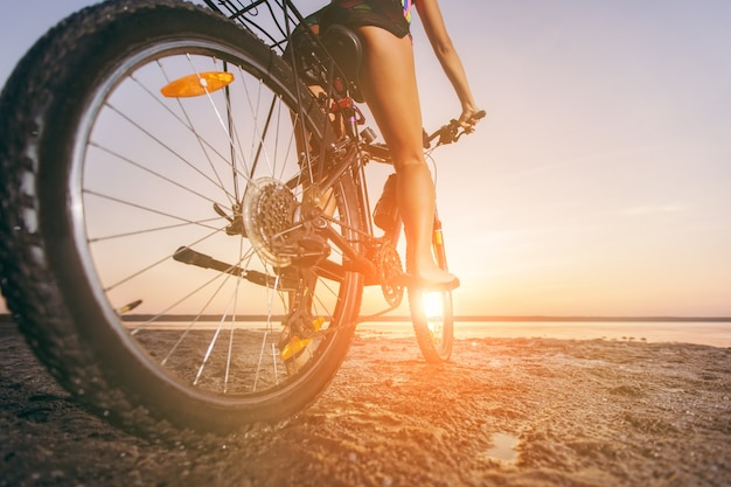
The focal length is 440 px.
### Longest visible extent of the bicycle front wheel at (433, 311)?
Around 0.61 m.

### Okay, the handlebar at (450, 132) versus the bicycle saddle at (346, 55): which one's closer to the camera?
The bicycle saddle.

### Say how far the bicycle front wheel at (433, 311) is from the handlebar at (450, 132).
Around 0.78 m.

